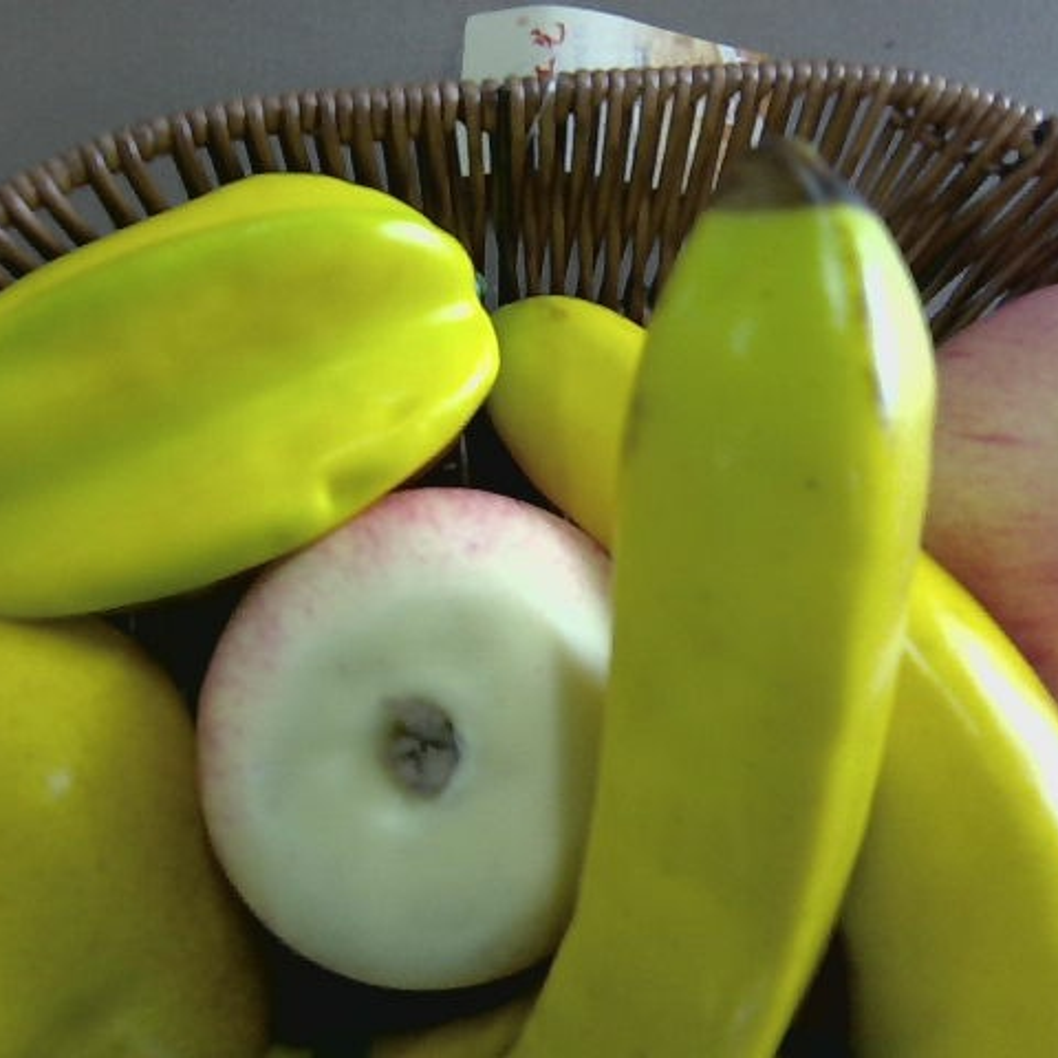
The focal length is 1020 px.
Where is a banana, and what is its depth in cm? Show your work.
Pixel: (772, 486)
Opposite edges: (616, 592), (900, 644)
Size in pixels = √((900 − 616)² + (644 − 592)²) = 289 px
Real size ≈ 2.6 cm
Distance from the camera = focal length × real size ÷ size in pixels = 1020 × 2.6 ÷ 289 = 9.2 cm
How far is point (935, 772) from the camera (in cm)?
11.7
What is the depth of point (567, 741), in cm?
13.5
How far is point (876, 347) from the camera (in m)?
0.084
